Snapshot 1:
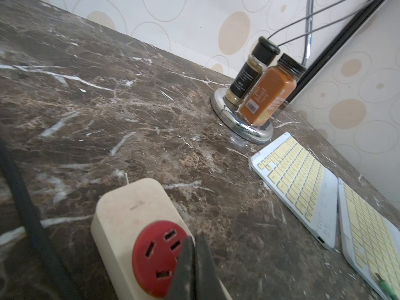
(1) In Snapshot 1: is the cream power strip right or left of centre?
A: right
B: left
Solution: B
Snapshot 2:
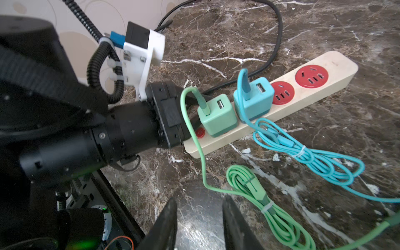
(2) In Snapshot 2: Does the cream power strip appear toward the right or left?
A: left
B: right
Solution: B
